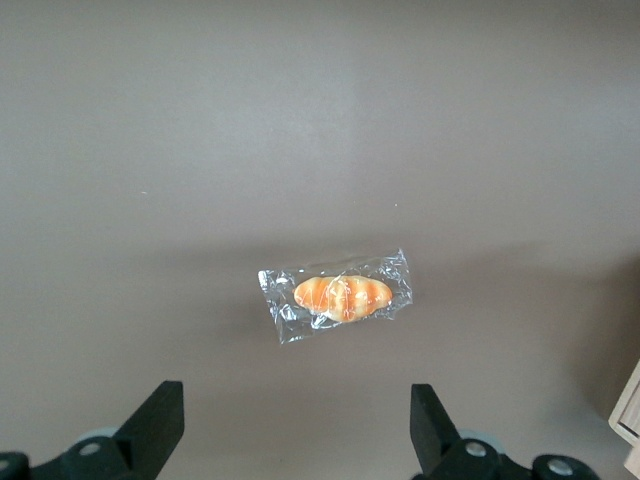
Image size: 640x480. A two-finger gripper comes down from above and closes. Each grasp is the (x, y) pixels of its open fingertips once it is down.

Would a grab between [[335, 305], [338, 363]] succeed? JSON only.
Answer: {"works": false, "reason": "finger_hits_object"}

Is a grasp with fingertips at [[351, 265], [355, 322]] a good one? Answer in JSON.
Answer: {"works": true}

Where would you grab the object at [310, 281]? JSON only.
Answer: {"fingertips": [[345, 329], [348, 268]]}

